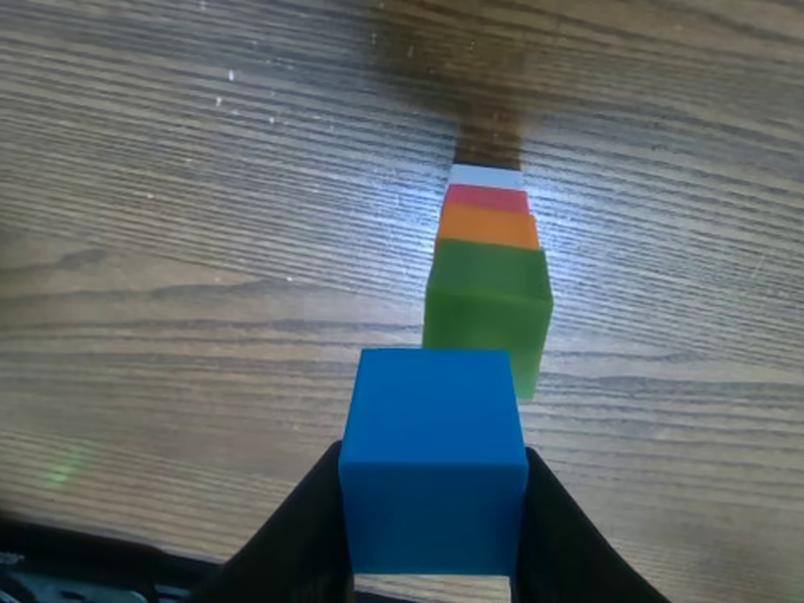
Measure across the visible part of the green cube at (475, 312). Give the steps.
Real size ≈ 2.7 cm
Edges: (425, 302), (547, 327)
Apparent size = √((547 − 425)² + (327 − 302)²) = 125 px
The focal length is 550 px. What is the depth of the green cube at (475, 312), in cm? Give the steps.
Distance = focal length × real size / apparent size = 550 × 2.7 / 125 = 11.9 cm
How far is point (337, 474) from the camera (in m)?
0.087
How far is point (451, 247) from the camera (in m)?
0.132
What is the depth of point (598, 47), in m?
0.179
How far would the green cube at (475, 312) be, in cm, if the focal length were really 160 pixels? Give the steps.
Distance = focal length × real size / apparent size = 160 × 2.7 / 125 = 3.5 cm
